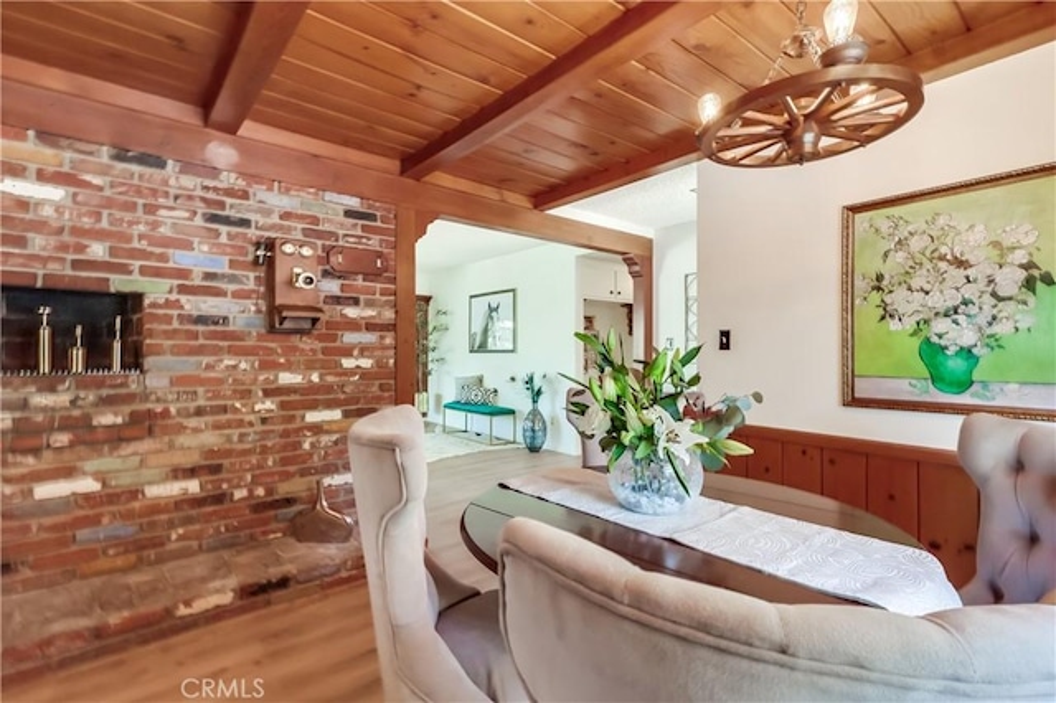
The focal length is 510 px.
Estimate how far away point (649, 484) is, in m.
1.363
